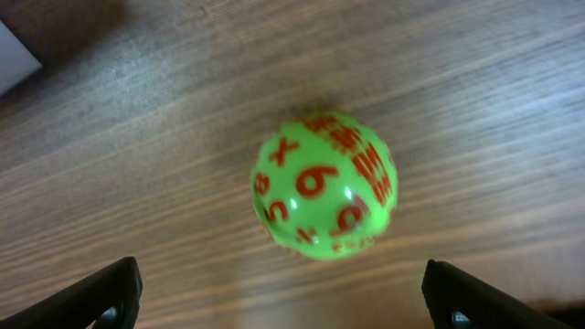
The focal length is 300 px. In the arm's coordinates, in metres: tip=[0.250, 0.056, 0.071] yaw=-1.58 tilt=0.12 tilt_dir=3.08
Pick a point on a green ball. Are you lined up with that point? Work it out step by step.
Green ball: at (325, 177)
Where the gripper would land: (290, 230)
Offset right in the picture ≈ 0.013 m
Offset up in the picture ≈ 0.021 m
Picture right, in the arm's axes = (cos(yaw), sin(yaw)) = (cos(-1.58), sin(-1.58)) = (-0.009, -1.000)
Picture up, in the arm's axes = (-sin(yaw), cos(yaw)) = (1.000, -0.009)
Move = offset right × picture right + offset up × picture up = 0.013 × (-0.009, -1.000) + 0.021 × (1.000, -0.009) = (0.021, -0.013) m
Target = tip + move = (0.250, 0.056) + (0.021, -0.013) = (0.271, 0.043) m
Distance to move = √(0.021² + (-0.013)²) = 0.025 m
Lined up (within 0.02 m)? 0.025 ≥ 0.02, so no
